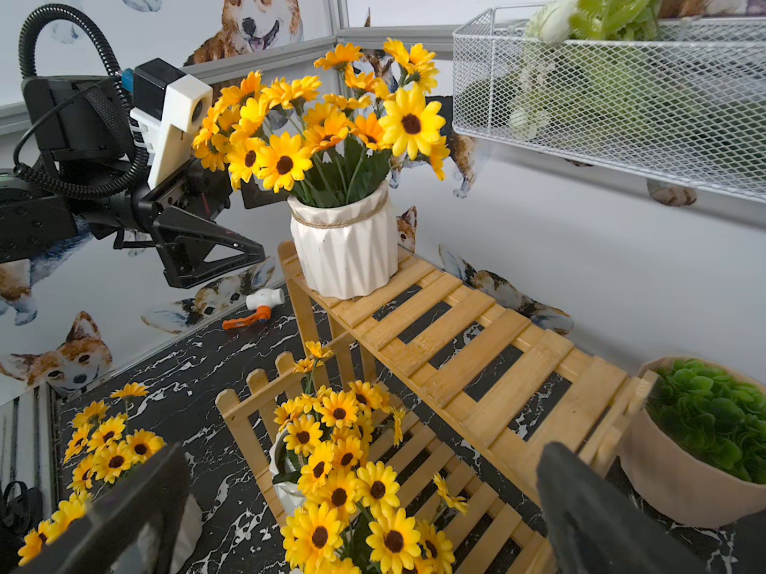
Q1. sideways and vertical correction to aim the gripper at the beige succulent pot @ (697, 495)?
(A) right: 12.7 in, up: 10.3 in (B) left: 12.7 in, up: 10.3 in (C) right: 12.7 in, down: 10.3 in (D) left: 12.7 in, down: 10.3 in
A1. (C)

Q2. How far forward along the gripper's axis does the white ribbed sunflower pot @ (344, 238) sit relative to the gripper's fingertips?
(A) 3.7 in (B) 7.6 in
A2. (B)

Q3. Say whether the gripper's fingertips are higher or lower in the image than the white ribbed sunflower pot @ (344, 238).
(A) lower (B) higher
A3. (A)

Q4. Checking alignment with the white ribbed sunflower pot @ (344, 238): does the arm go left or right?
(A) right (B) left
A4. (B)

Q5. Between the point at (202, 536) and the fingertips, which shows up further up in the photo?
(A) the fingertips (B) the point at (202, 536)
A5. (A)

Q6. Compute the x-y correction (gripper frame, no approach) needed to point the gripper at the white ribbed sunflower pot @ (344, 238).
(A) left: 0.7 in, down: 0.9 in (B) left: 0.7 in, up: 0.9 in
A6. (A)

